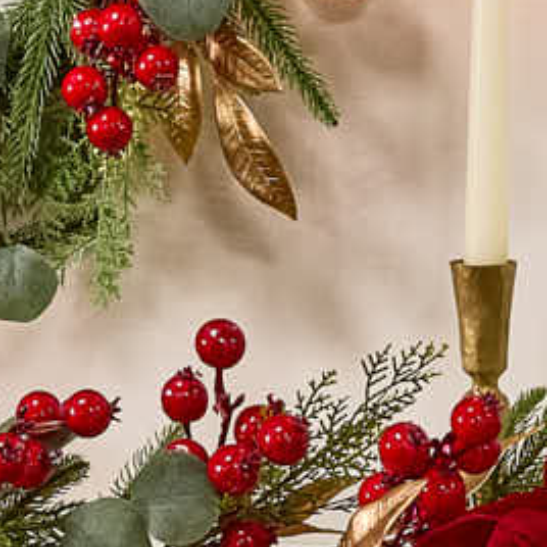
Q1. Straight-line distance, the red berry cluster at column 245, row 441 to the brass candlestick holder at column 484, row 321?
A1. Approximately 147 mm.

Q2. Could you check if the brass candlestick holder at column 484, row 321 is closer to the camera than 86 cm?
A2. Nope.

